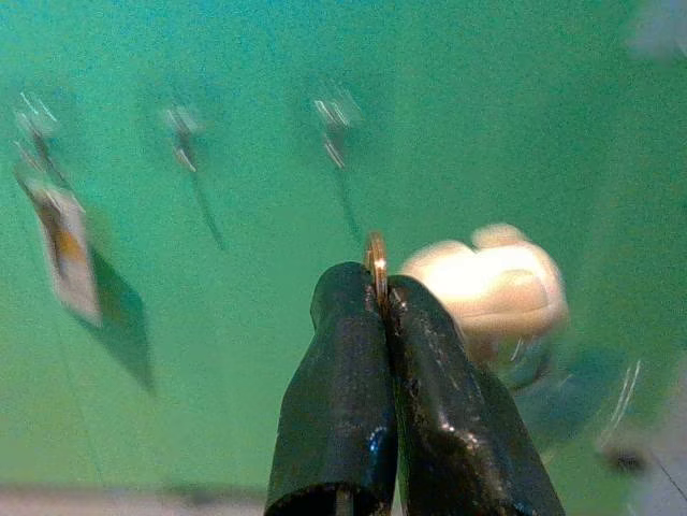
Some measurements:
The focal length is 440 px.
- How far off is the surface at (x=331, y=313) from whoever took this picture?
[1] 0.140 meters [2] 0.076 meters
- [2] 0.076 meters
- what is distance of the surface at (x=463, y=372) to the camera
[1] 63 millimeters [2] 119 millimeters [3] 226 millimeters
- [1] 63 millimeters
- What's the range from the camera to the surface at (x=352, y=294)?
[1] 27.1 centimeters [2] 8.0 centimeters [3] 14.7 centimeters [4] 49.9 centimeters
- [2] 8.0 centimeters
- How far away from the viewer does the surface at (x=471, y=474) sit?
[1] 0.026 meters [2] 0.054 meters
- [2] 0.054 meters
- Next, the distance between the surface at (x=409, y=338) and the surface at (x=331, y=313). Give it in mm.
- 15 millimeters
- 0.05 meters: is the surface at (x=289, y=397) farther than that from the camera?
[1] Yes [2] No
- [1] Yes
